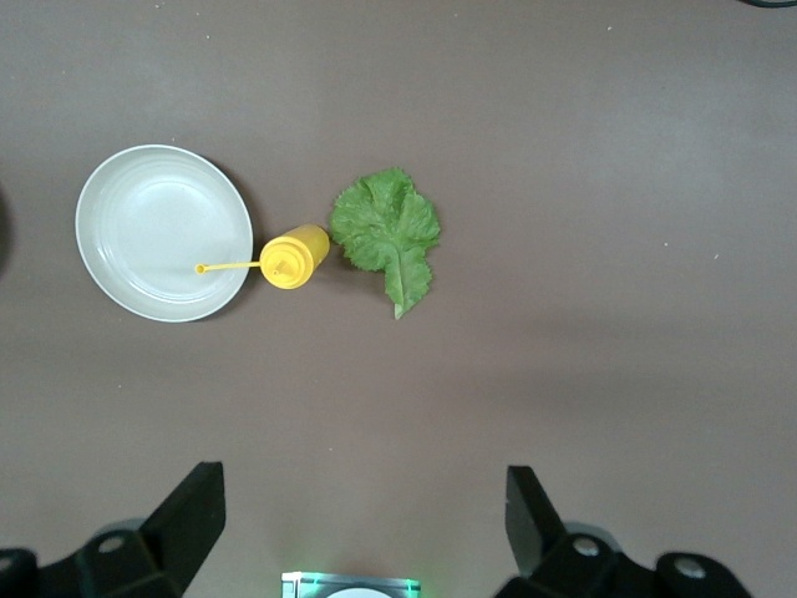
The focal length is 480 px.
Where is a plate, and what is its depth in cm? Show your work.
Position in the image: (158, 212)
Edges: (76, 233), (252, 233)
Span in pixels = 252 − 76 = 176 px
Physical span ≈ 19.5 cm
Depth = focal length × physical span ÷ span in pixels = 480 × 19.5 ÷ 176 = 53.2 cm
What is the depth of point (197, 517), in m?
0.130
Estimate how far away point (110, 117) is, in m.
0.531
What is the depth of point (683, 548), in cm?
67.8
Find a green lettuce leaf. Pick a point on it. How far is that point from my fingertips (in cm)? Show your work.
Where the fingertips would meet: pixel (369, 476), depth ≈ 16.4 cm
Green lettuce leaf: pixel (386, 224), depth ≈ 55.0 cm
Forward = object depth − fingertip depth = 55.0 − 16.4 = 38.6 cm
Right of the fingertips ≈ -0.6 cm
Down from the fingertips ≈ -14.7 cm
Total distance = √(forward² + right² + down²) = √(38.6² + (-0.6)² + (-14.7)²) = 41.3 cm
